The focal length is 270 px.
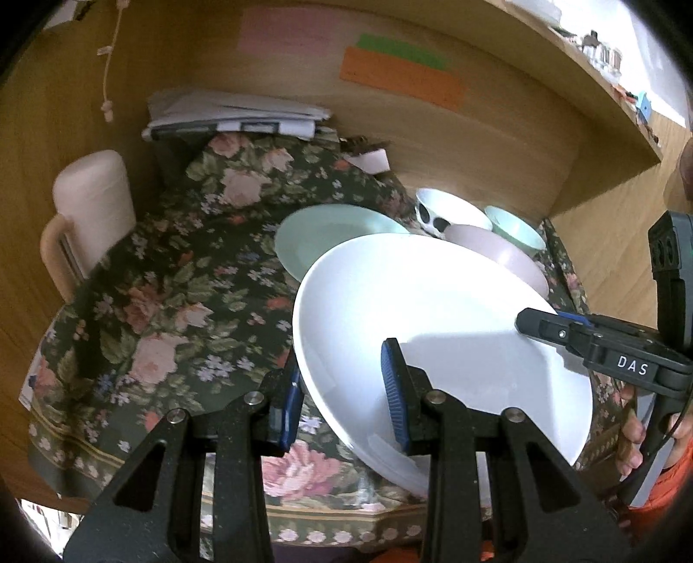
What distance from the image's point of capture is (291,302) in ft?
0.823

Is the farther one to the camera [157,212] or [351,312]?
[157,212]

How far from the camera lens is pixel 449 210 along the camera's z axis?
466 millimetres

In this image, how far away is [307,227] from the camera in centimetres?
33.9

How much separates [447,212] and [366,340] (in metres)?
0.407

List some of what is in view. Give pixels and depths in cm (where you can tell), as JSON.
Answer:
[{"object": "mint bowl", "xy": [515, 228], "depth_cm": 48.0}, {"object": "white spotted bowl", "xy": [450, 208], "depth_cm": 46.6}, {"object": "mint plate", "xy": [328, 234], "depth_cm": 34.7}, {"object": "large white plate", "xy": [433, 303], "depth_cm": 17.1}, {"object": "white roll", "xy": [95, 190]}, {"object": "pink bowl", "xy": [497, 256]}]

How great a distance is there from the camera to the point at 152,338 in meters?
0.182

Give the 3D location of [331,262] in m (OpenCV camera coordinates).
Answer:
(-0.008, -0.010, 0.153)

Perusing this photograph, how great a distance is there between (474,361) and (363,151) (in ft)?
1.059

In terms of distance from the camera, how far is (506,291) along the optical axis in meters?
0.185

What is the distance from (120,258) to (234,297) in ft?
0.405

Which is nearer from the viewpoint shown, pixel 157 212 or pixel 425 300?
pixel 425 300

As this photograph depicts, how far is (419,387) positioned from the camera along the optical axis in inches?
3.36

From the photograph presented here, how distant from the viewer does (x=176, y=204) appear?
28.2 centimetres

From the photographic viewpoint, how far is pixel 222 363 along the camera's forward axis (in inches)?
7.27

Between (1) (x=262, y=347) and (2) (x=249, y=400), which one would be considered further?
(1) (x=262, y=347)

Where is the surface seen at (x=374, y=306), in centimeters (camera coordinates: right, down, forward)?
(1.6, 1.6, 15.3)

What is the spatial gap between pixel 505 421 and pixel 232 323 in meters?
0.215
